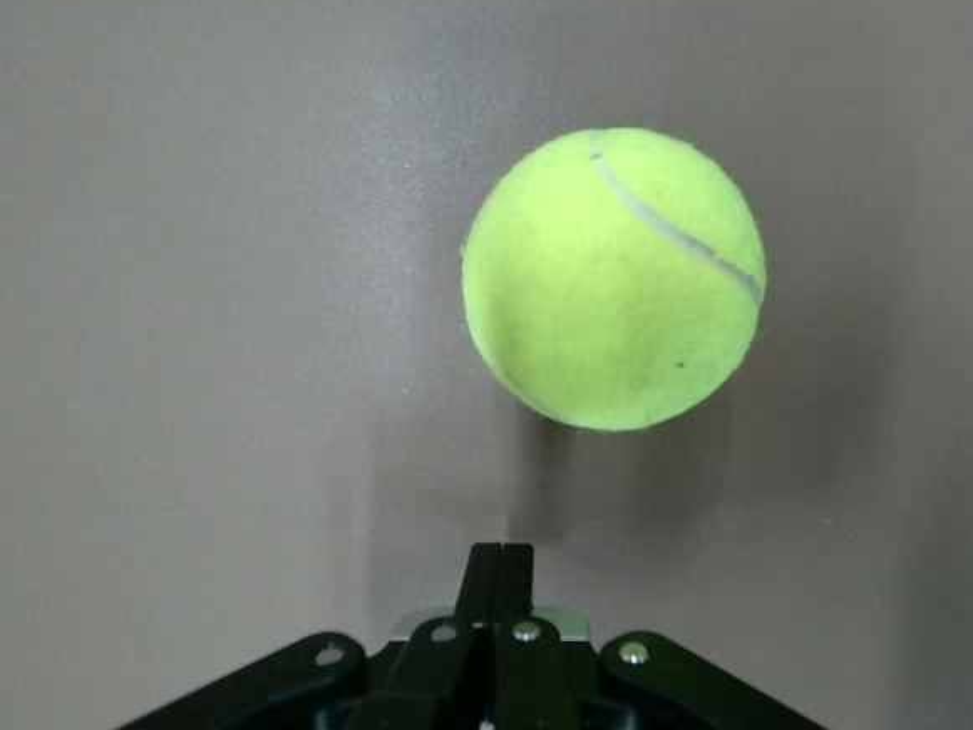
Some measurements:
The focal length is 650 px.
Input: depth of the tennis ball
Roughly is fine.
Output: 5 inches, roughly.
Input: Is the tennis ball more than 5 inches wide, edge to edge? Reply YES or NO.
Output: NO
